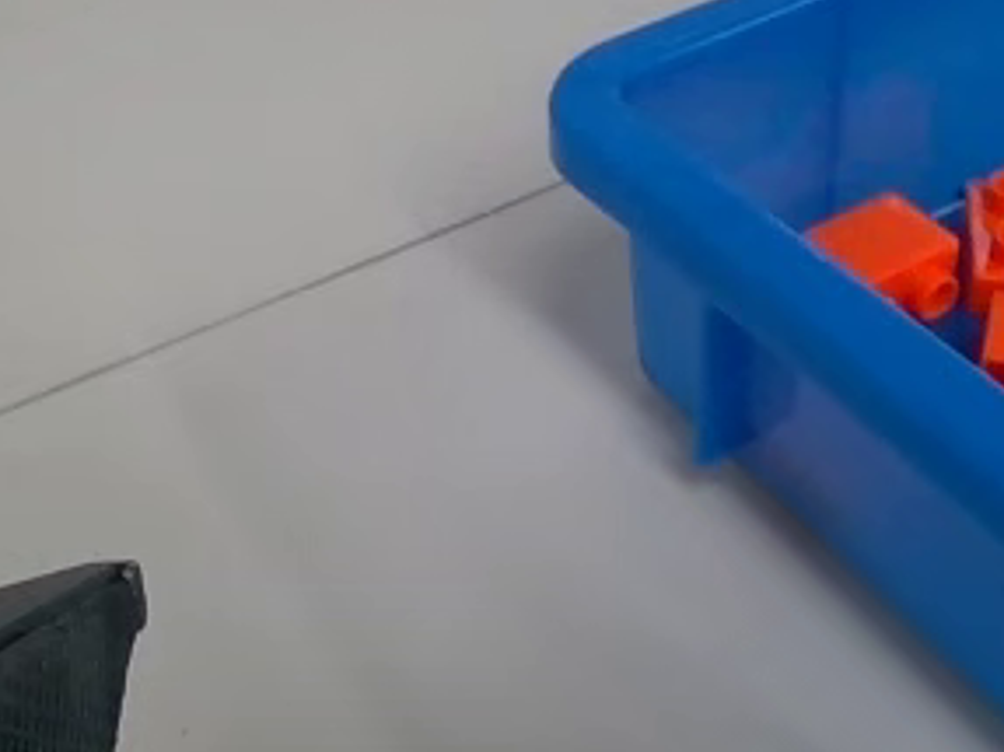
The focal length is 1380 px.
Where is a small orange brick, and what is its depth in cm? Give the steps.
Pixel: (883, 239)
Edges: (848, 214), (957, 290)
Size in pixels = sqrt((957 - 848)**2 + (290 - 214)**2) = 133 px
True size ~ 2.4 cm
Distance = focal length * true size / size in pixels = 1380 * 2.4 / 133 = 24.9 cm
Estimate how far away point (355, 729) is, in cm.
20.4
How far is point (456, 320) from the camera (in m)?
0.264
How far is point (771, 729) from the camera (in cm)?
20.1
